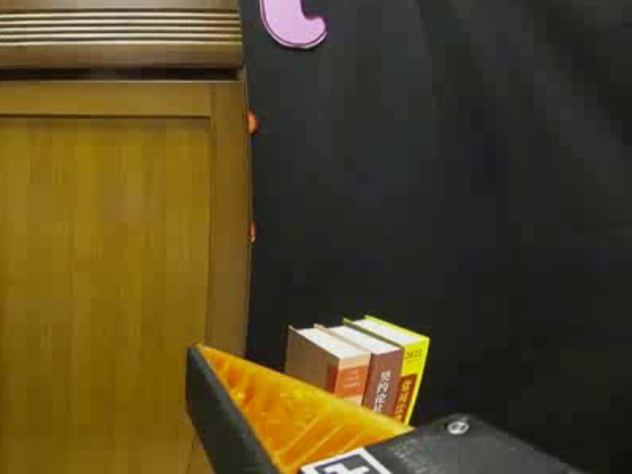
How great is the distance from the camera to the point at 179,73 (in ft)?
1.450

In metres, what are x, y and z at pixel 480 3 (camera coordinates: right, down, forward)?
(0.457, -0.551, 1.075)

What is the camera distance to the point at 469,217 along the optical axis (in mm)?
1179

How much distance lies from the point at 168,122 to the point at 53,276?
0.189 m

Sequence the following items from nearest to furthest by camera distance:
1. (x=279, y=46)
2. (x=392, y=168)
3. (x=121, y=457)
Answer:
(x=121, y=457) < (x=279, y=46) < (x=392, y=168)

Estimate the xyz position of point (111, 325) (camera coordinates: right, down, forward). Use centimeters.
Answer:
(-17.5, 9.6, 43.1)

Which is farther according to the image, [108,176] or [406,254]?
[406,254]

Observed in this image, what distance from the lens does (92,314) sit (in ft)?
1.391

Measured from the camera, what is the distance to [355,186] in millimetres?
1135

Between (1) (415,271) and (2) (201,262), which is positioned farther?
(1) (415,271)

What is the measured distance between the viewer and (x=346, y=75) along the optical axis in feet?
3.661

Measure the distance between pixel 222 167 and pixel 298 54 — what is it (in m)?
0.728

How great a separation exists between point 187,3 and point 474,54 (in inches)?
34.80

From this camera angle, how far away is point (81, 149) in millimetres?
404

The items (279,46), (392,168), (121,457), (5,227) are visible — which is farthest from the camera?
(392,168)

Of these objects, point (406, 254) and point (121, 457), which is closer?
point (121, 457)

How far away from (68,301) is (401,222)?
0.878 m

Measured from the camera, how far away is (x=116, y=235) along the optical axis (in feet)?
1.388

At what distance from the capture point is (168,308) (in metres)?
0.447

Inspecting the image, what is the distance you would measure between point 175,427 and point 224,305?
0.493ft

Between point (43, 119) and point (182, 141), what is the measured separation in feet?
0.425

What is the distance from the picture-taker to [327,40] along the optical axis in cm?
109.6

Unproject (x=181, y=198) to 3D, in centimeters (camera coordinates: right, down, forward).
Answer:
(-12.0, -3.9, 43.9)
